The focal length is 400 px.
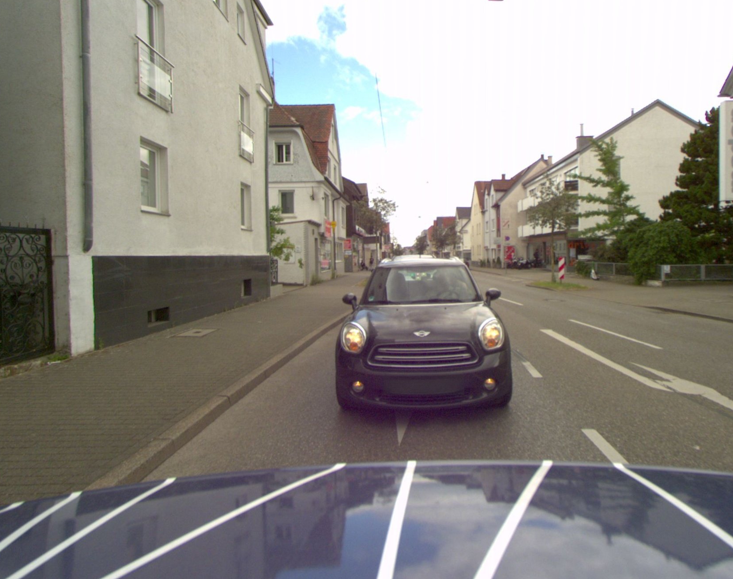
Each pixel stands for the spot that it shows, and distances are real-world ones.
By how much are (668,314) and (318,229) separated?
58.4 feet

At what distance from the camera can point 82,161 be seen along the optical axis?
638cm

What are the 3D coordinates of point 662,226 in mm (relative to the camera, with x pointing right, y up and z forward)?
(13155, 2778, 16196)

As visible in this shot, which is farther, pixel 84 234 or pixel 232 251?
pixel 232 251

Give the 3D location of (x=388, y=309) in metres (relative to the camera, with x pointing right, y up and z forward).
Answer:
(0.35, -0.27, 5.80)

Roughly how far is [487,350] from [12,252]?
6.66 m

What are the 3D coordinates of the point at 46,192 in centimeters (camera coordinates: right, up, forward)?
(-445, 140, 616)

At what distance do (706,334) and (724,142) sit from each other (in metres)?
7.35

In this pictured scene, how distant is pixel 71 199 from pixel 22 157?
76cm

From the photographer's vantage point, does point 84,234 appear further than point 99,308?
No

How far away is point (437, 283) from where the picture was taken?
5.38 meters

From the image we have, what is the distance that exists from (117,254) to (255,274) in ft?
20.6

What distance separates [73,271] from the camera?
6.46 meters

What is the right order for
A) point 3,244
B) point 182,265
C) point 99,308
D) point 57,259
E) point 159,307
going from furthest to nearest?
point 182,265, point 159,307, point 99,308, point 57,259, point 3,244

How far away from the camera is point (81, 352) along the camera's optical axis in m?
6.67

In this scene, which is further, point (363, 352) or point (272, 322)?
point (272, 322)

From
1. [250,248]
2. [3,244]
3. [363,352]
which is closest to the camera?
[363,352]

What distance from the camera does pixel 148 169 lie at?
8.56 m

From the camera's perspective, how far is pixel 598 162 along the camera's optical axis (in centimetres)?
2766

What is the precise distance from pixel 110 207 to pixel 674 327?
11567 mm

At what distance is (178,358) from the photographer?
6954 millimetres

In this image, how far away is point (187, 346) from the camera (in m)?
7.89

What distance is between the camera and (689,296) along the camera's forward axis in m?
13.1
